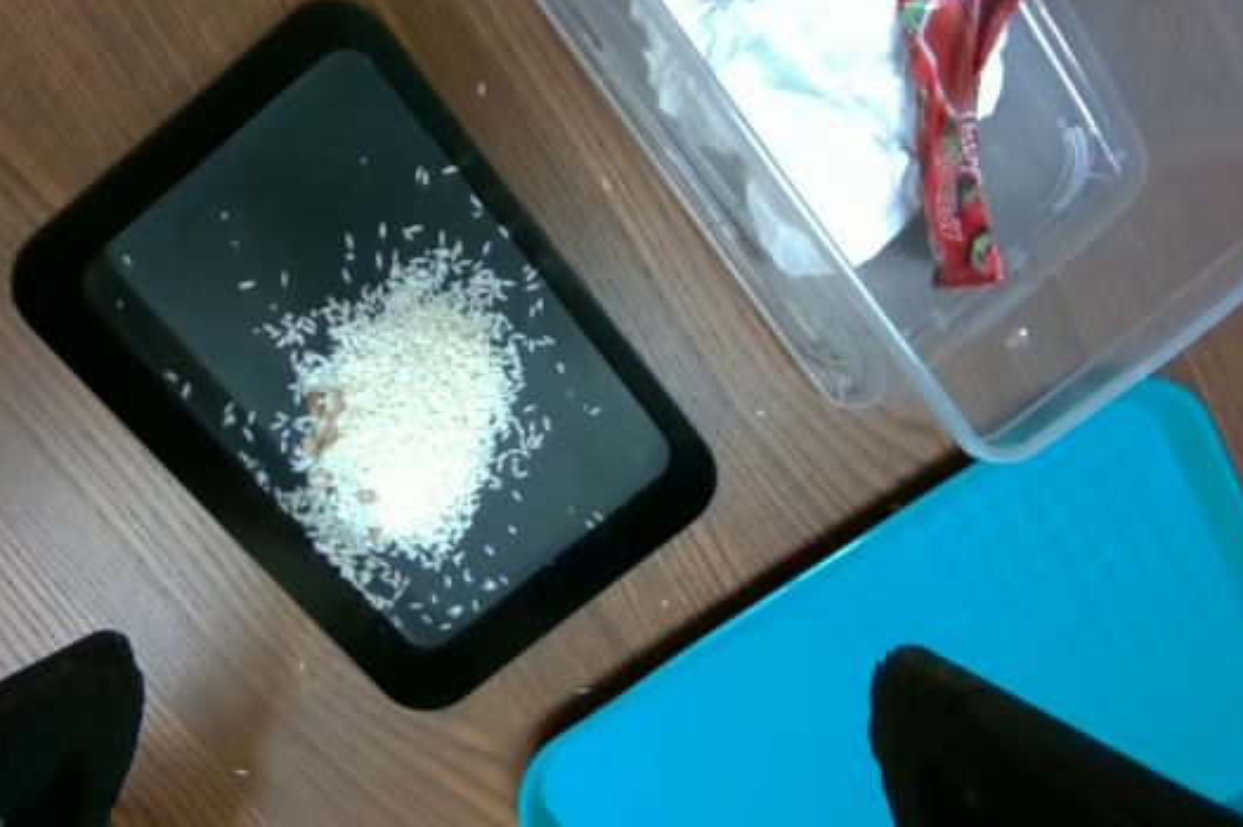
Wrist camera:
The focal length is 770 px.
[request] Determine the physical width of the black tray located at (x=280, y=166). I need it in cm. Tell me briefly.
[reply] Width-wise, the black tray located at (x=280, y=166) comes in at 20.6 cm.
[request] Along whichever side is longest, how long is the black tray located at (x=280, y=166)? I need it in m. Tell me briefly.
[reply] The maximum extent of the black tray located at (x=280, y=166) is roughly 0.295 m.
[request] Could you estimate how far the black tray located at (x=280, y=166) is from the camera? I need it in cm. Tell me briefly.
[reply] The distance from the camera to the black tray located at (x=280, y=166) is 34.1 cm.
